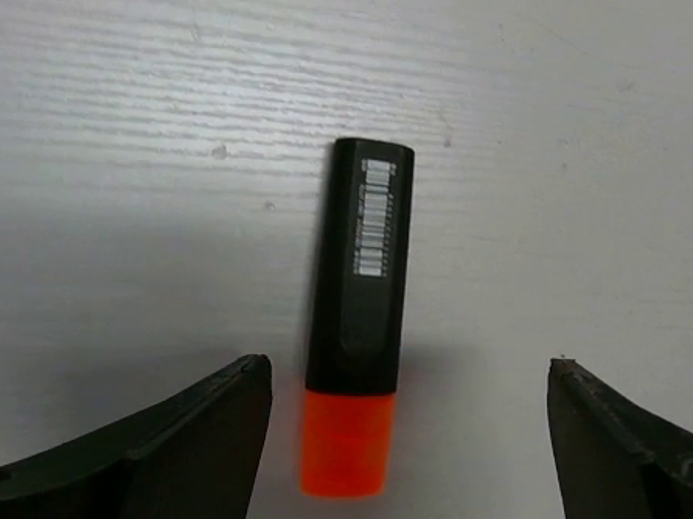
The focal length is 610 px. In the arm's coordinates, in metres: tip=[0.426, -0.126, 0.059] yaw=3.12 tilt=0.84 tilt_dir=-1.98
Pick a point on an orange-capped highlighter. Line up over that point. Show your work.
Orange-capped highlighter: pixel (355, 339)
Spot straight below the gripper: (372, 349)
Error right in the picture ≈ -0.005 m
Error up in the picture ≈ 0.003 m
Picture right, in the arm's axes = (cos(yaw), sin(yaw)) = (cos(3.12), sin(3.12)) = (-1.000, 0.022)
Picture up, in the arm's axes = (-sin(yaw), cos(yaw)) = (-0.022, -1.000)
Move = error right × picture right + error up × picture up = -0.005 × (-1.000, 0.022) + 0.003 × (-0.022, -1.000) = (0.005, -0.003) m
Goal = tip + move = (0.426, -0.126) + (0.005, -0.003) = (0.431, -0.129) m
Distance to move = √(0.005² + (-0.003)²) = 0.006 m
Lined up before the move (within 0.02 m)? 0.006 < 0.02, so yes
